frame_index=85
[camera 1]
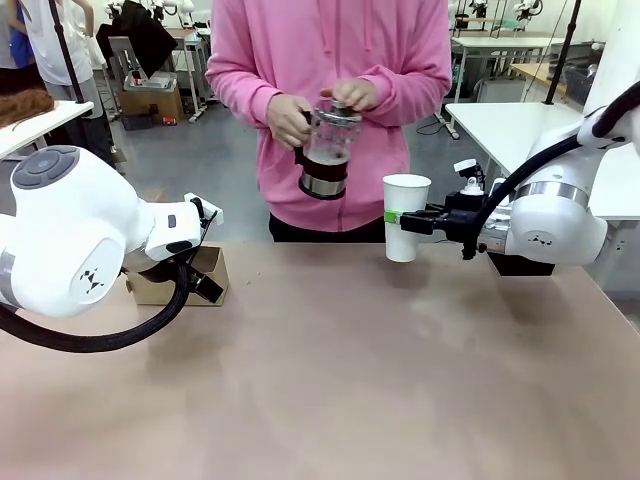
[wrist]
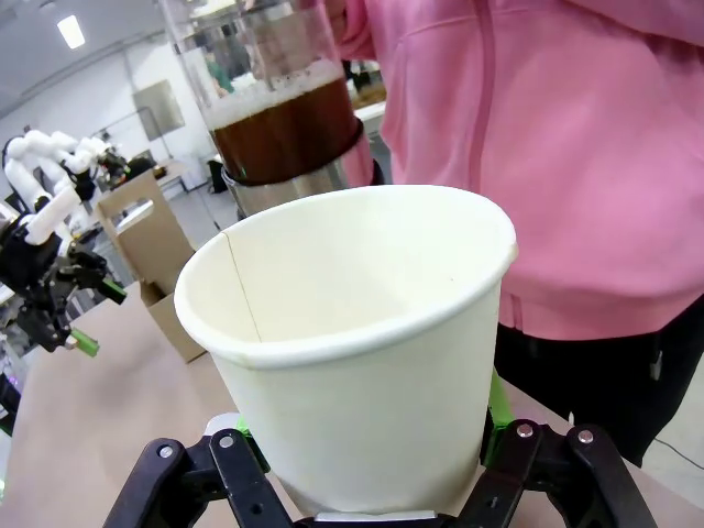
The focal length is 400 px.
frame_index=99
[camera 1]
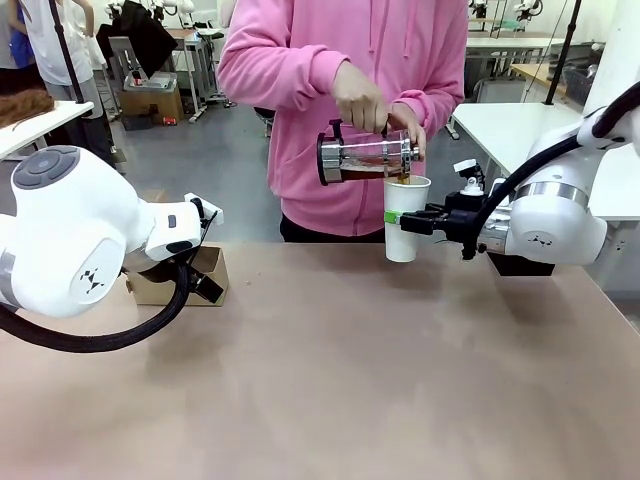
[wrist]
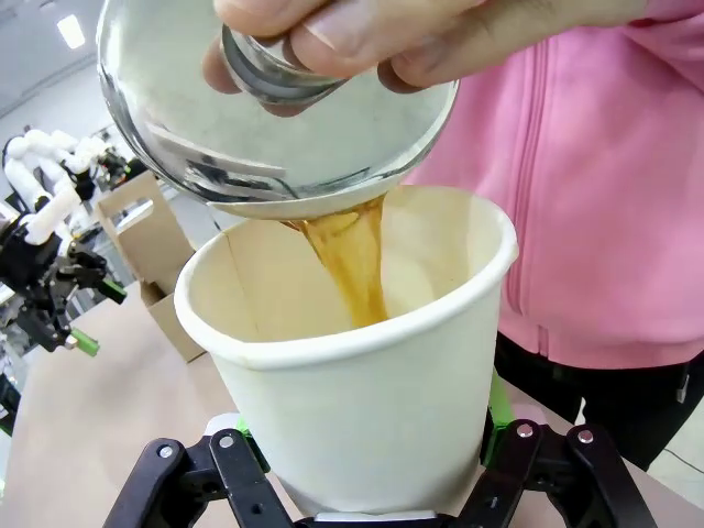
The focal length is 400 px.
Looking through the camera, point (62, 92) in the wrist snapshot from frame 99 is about four hundred seven centimetres away.
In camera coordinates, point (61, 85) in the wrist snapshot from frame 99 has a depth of four hundred two centimetres.
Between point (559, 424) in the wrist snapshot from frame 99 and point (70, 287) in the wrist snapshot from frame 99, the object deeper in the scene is point (70, 287) in the wrist snapshot from frame 99.
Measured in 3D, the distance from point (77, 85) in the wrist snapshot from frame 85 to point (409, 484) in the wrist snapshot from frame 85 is six hundred eighteen centimetres.
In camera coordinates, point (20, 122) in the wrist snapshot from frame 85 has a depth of three hundred eighty-four centimetres.
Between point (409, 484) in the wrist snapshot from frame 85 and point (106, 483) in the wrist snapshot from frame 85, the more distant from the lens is point (106, 483) in the wrist snapshot from frame 85.
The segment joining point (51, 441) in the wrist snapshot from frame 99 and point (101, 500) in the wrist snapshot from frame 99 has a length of eighteen centimetres.
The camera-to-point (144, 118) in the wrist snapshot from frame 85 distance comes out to four hundred eighty-five centimetres.
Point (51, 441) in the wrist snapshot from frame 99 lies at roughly forty-one centimetres from the camera.
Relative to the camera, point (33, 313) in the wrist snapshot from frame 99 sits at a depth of thirty-four centimetres.
